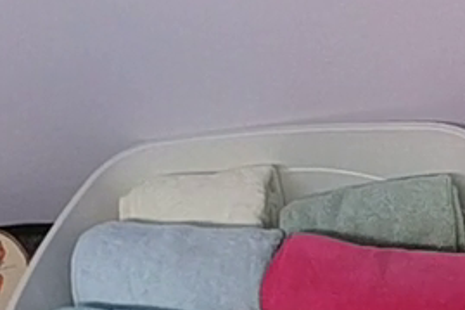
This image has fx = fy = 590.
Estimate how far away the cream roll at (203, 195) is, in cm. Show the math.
Physical size ≈ 14.2 cm
Edges: (125, 195), (282, 195)
Apparent size = 282 − 125 = 157 px
Depth = focal length × physical size ÷ apparent size = 590 × 14.2 ÷ 157 = 53.4 cm
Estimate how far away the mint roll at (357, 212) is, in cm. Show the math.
Physical size ≈ 13.7 cm
Edges: (280, 212), (464, 212)
Apparent size = 464 − 280 = 184 px
Depth = focal length × physical size ÷ apparent size = 590 × 13.7 ÷ 184 = 43.9 cm
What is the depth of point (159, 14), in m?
0.45
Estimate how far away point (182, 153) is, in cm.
52.7
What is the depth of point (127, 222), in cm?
49.2
